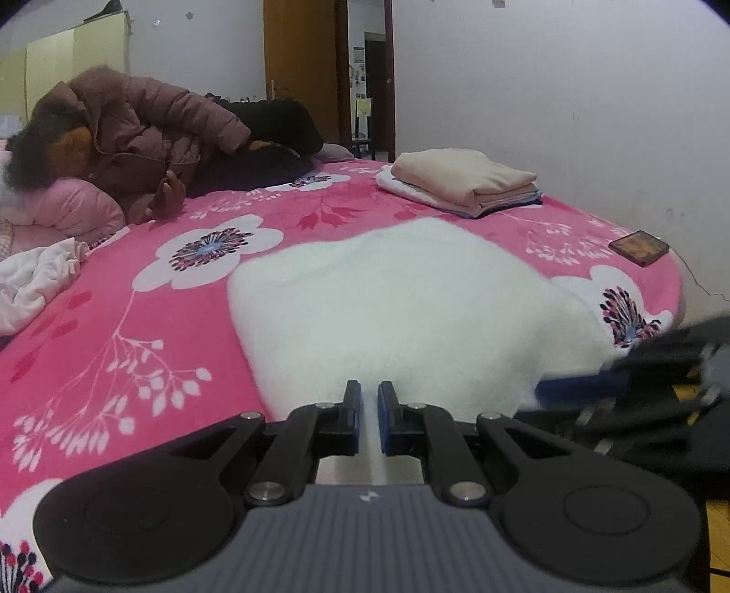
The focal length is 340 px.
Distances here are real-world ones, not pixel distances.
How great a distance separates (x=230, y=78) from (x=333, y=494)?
9.162 feet

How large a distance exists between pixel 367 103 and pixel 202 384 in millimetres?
3491

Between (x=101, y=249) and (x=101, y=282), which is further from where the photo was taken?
(x=101, y=249)

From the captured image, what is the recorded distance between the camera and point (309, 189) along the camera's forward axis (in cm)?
75.9

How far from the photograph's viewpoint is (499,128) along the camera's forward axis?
54.40 inches

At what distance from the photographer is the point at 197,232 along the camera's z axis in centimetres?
55.6

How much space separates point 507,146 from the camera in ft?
4.55

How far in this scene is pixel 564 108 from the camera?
3.469 ft

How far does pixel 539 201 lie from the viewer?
0.65 meters

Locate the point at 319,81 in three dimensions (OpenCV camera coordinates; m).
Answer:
(-0.373, -1.819, 2.203)

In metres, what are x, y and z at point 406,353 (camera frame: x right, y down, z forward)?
(0.021, 0.021, 0.180)

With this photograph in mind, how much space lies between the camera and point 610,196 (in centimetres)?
105.0

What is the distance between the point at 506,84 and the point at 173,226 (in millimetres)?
1515

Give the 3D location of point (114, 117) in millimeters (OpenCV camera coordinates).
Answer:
(-611, -474, 548)

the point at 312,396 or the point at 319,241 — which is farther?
the point at 319,241

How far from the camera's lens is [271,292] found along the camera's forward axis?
0.814ft

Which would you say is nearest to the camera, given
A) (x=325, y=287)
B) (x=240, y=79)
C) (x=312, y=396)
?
(x=312, y=396)

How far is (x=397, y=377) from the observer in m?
0.17

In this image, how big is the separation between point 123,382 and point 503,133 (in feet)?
5.58

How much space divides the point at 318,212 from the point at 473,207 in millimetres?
281

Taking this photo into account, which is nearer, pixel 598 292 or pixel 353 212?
pixel 598 292

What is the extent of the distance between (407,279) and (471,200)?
0.38 metres

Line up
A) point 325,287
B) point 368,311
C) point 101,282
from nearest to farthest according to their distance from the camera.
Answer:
point 368,311 → point 325,287 → point 101,282
